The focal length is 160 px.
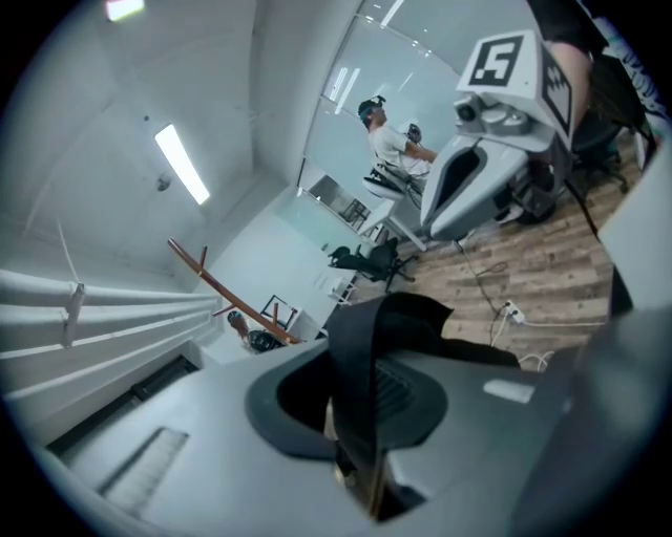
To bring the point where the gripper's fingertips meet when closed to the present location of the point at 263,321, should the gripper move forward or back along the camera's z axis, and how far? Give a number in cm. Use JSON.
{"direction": "forward", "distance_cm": 47.1}

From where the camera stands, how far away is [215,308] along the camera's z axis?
2475 mm

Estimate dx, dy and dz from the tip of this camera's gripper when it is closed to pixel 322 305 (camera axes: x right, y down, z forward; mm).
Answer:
(-320, 801, 3047)

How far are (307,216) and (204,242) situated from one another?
87.00 inches

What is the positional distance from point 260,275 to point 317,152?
242.5 cm

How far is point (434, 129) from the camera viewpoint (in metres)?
1.25

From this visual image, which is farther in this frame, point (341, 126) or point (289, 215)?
point (289, 215)

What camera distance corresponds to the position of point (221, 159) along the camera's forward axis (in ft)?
6.86

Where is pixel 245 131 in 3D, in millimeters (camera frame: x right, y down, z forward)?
(-1636, -2336, 2065)

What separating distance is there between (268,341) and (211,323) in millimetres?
1731

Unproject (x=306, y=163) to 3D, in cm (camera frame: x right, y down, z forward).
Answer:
(-64.8, -204.0, 285.5)

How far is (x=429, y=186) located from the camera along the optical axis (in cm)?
14.6

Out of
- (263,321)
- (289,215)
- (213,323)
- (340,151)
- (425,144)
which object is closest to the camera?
(263,321)

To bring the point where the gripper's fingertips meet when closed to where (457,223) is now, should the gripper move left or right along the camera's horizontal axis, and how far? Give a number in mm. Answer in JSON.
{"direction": "right", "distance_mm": 87}

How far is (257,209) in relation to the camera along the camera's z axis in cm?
303.8

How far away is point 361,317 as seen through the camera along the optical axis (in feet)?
0.29

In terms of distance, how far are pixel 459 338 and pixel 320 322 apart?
8.387 ft

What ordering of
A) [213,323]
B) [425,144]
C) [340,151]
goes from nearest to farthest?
[425,144], [340,151], [213,323]

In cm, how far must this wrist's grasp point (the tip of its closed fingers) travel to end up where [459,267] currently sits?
173.5

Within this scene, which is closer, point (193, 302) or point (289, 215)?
point (193, 302)

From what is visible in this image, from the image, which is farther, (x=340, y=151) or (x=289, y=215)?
(x=289, y=215)

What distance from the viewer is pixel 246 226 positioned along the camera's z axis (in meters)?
2.91

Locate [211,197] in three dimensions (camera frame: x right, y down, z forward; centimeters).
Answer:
(-256.2, -134.5, 257.5)

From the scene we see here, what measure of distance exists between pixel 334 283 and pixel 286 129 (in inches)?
116.27

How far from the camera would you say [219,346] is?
1.92m

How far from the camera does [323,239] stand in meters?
3.40

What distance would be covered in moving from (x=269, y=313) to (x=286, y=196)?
247.5 centimetres
